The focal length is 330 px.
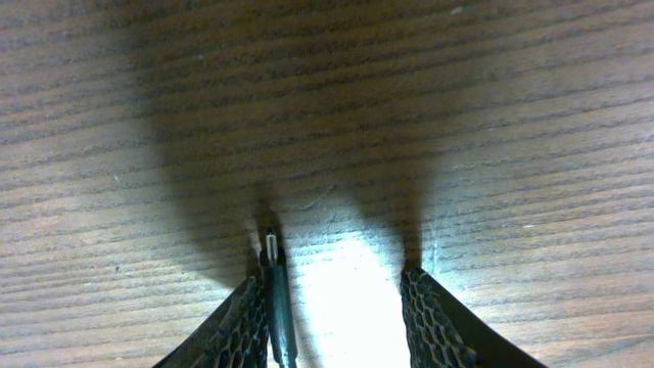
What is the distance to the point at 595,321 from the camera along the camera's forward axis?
10.3cm

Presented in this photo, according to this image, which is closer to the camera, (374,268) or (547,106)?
(547,106)

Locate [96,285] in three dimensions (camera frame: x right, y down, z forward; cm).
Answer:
(-6.5, 3.0, 9.4)

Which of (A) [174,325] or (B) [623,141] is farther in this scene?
(A) [174,325]

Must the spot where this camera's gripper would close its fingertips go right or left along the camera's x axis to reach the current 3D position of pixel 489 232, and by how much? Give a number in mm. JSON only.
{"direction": "right", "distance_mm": 44}

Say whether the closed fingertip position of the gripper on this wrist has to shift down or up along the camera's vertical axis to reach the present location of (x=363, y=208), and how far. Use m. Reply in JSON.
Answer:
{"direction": "up", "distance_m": 0.028}

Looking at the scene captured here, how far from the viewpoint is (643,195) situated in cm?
8.1

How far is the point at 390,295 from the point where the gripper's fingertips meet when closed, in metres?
0.020

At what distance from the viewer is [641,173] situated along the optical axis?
7.9 cm

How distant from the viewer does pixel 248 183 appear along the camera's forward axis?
0.079 metres

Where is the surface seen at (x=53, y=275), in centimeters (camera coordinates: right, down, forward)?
(-7.6, 2.6, 9.2)

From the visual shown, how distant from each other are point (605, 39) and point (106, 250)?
0.410 ft

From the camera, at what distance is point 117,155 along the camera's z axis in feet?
0.247

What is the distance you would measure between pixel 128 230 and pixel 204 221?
2.1 cm

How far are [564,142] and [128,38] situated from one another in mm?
95

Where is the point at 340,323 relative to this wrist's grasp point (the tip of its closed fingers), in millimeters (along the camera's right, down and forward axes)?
(5, 9, 8)

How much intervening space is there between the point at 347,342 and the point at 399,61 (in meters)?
0.087

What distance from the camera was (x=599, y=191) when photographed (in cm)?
8.1

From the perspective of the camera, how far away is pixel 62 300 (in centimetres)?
9.7

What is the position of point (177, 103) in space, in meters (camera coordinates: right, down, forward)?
(-0.031, -0.017, 0.070)

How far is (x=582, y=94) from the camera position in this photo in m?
0.069

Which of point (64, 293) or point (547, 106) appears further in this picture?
point (64, 293)

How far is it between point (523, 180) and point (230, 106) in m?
0.070

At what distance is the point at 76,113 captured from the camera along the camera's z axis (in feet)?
0.231
